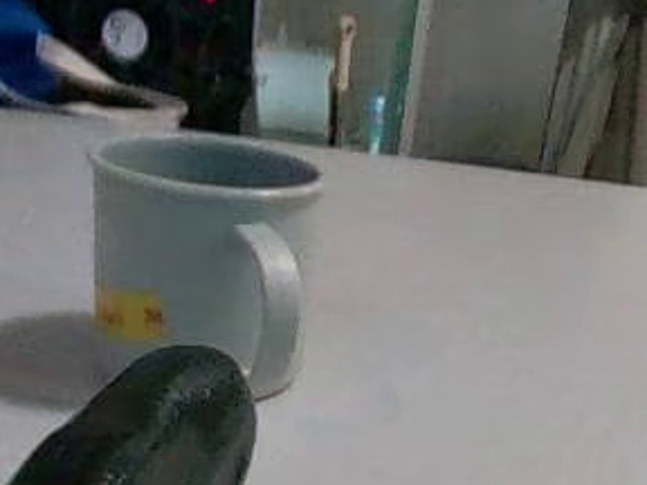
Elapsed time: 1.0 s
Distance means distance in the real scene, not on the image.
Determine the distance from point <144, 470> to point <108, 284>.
About 24.8 cm, straight-line.
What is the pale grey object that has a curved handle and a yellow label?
A mug
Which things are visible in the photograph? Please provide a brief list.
Mug, white tabletop, dark rounded object, blue item, background items
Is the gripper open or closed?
It cannot be determined from this photograph whether the gripper is open or closed.
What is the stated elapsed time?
1.0 s
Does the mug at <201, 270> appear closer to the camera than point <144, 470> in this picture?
No
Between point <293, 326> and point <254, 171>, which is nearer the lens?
Pretty sure it's point <293, 326>.
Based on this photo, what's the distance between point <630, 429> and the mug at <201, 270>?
Close to 16.4 cm.
